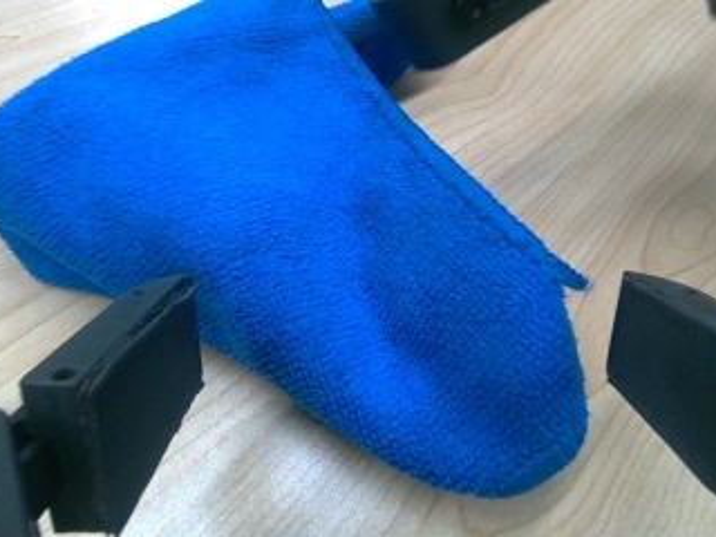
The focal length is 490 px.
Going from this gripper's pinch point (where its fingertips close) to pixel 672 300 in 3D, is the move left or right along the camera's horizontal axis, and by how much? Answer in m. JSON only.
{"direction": "right", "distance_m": 0.043}

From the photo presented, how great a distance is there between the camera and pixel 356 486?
11.9 centimetres

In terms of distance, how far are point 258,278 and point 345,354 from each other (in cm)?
2.8

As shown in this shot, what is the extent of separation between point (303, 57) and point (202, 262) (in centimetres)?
7.7

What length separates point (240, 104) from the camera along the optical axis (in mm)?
143

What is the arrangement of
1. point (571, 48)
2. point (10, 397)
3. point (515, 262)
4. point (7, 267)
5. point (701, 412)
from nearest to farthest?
1. point (701, 412)
2. point (515, 262)
3. point (10, 397)
4. point (7, 267)
5. point (571, 48)

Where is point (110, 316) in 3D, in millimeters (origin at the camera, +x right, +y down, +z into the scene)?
(-38, 7, 75)

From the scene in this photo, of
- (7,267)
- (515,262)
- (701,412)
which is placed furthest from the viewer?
(7,267)

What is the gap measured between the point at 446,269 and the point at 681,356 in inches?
1.96

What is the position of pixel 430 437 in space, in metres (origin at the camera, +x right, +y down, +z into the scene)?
(0.016, 0.038, 0.110)

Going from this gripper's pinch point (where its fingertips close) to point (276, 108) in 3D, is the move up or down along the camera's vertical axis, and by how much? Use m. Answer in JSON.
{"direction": "up", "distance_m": 0.055}

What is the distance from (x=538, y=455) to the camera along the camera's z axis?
0.338 feet

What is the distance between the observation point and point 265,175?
12.9 cm

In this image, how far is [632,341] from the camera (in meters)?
0.09

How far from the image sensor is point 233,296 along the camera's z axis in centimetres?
11.7

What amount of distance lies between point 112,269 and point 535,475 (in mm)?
111

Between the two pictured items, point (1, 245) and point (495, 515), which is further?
point (1, 245)

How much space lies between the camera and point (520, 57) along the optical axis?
230 mm

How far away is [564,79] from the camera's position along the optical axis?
220 millimetres

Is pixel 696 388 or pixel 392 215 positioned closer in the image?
pixel 696 388

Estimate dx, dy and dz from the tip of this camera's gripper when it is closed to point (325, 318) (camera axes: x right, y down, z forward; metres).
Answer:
(-0.016, 0.005, 0.003)

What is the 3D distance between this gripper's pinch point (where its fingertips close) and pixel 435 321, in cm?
1.1

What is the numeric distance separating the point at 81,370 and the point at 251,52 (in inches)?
4.76

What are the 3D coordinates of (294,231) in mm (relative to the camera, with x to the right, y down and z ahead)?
(-16, -9, 123)

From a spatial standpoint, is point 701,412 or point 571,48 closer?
point 701,412

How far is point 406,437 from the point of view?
11.0cm

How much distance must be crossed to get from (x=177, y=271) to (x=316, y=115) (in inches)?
2.39
